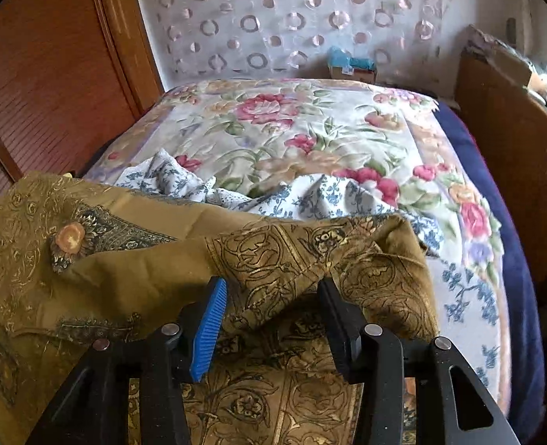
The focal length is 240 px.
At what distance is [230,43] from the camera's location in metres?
1.472

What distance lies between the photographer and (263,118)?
923 millimetres

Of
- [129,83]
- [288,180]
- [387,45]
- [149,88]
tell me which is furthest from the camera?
[149,88]

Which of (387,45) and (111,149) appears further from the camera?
(387,45)

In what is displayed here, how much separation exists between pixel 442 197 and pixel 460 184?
12.3 centimetres

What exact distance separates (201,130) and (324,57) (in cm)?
119.4

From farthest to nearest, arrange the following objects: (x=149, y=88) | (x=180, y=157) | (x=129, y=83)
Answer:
1. (x=149, y=88)
2. (x=129, y=83)
3. (x=180, y=157)

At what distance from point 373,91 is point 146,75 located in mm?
1747

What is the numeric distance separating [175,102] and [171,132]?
27.6cm

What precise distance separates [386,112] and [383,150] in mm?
295

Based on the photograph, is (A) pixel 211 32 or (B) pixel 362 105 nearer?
(B) pixel 362 105

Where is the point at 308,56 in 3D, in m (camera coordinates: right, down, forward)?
(0.258, -1.218, 1.484)

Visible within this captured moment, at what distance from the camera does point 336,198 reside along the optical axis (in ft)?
1.862

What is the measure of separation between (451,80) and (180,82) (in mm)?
2254

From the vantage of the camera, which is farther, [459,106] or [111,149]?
[459,106]

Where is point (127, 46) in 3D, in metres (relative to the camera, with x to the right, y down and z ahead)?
(-1.115, -1.349, 1.245)

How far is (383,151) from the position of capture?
2.421 feet

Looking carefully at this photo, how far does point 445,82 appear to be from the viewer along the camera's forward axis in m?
1.278

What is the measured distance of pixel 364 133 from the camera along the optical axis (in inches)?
31.94

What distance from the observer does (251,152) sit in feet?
2.604

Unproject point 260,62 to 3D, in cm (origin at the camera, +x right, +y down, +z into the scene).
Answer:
(-9.4, -122.4, 158.5)

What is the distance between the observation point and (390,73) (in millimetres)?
1398

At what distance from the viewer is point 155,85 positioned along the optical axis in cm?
170.7
